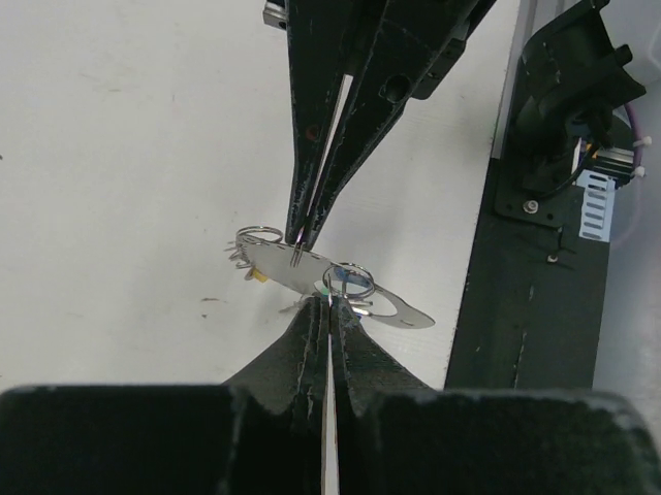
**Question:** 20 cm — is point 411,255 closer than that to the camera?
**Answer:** no

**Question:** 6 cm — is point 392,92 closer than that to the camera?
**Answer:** no

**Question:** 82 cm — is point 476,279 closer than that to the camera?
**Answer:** yes

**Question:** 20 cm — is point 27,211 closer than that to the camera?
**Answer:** no

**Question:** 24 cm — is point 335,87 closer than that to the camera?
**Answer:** yes

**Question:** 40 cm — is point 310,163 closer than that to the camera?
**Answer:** yes

